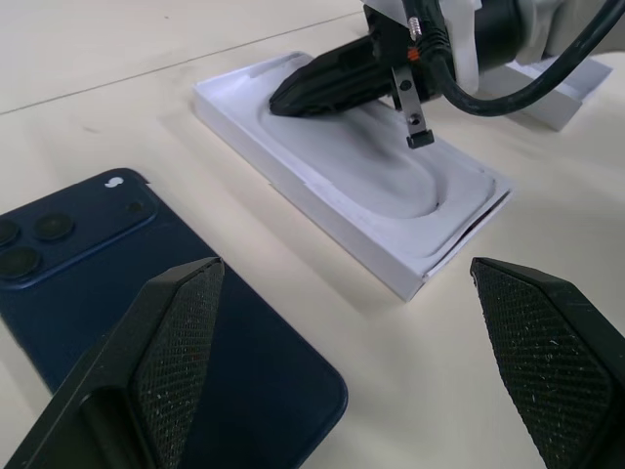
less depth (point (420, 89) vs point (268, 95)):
point (420, 89)
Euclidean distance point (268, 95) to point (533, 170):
18.6 centimetres
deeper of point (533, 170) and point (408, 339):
point (533, 170)
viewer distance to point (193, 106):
25.7 centimetres
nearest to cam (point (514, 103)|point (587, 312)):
point (587, 312)
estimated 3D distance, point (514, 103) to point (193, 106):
19.8 centimetres
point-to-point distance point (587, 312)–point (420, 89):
15.8 centimetres
